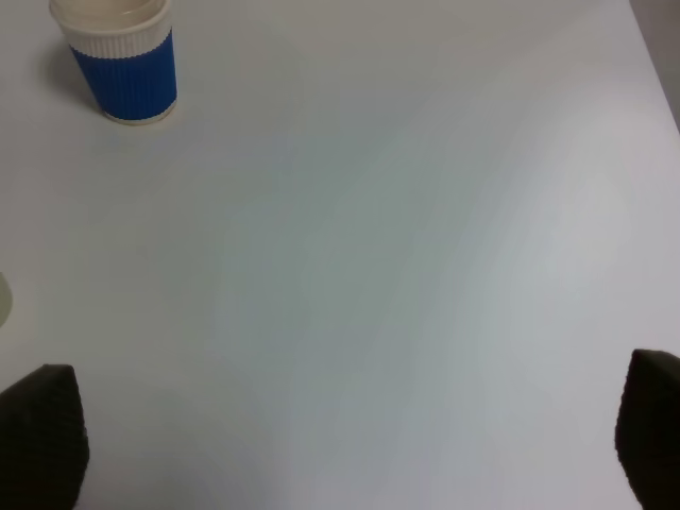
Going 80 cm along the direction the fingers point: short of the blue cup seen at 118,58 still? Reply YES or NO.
NO
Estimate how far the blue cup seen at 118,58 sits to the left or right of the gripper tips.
144 mm to the left.
